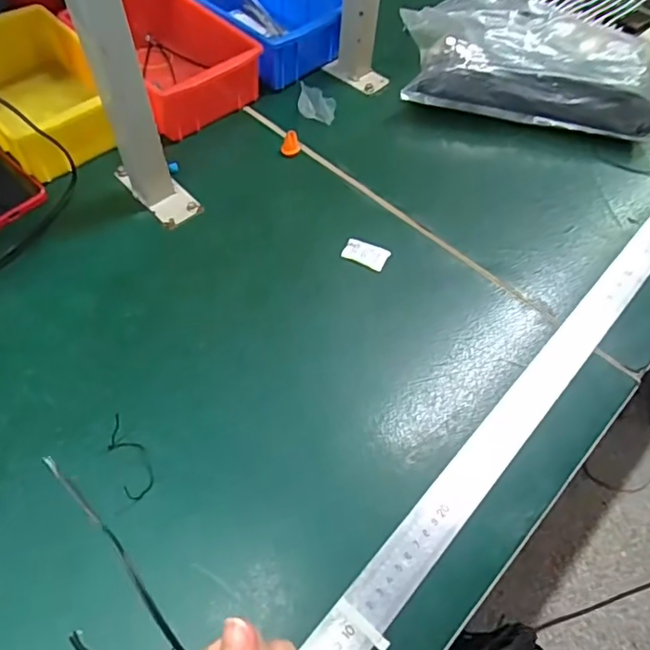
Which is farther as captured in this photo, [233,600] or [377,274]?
[377,274]

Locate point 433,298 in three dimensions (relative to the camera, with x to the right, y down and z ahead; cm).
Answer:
(9.5, -2.3, 48.3)

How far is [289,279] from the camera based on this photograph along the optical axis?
0.492m

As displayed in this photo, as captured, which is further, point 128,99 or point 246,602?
point 128,99

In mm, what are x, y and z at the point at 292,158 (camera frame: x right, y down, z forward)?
(-35, -175, 575)

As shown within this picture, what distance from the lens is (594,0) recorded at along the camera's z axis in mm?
719

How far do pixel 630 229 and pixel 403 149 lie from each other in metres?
0.243

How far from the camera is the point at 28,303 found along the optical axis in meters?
0.461

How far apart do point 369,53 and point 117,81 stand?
32.8 centimetres

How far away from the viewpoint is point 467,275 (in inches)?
19.61

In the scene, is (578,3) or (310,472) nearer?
(310,472)

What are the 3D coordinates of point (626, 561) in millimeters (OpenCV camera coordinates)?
(587, 460, 1067)

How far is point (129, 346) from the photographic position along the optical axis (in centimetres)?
44.8

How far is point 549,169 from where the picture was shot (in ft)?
1.940

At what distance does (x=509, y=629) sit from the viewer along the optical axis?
1.574 feet

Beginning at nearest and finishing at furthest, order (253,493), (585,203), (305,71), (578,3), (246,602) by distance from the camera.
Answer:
(246,602) → (253,493) → (585,203) → (305,71) → (578,3)

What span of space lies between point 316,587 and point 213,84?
48.1cm

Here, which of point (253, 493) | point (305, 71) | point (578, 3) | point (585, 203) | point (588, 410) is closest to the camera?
point (253, 493)

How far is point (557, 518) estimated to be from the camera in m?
1.109

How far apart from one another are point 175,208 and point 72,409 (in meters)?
0.214

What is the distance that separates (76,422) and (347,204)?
12.10 inches

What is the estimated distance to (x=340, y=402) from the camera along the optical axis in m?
0.425

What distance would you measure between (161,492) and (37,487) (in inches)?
3.31
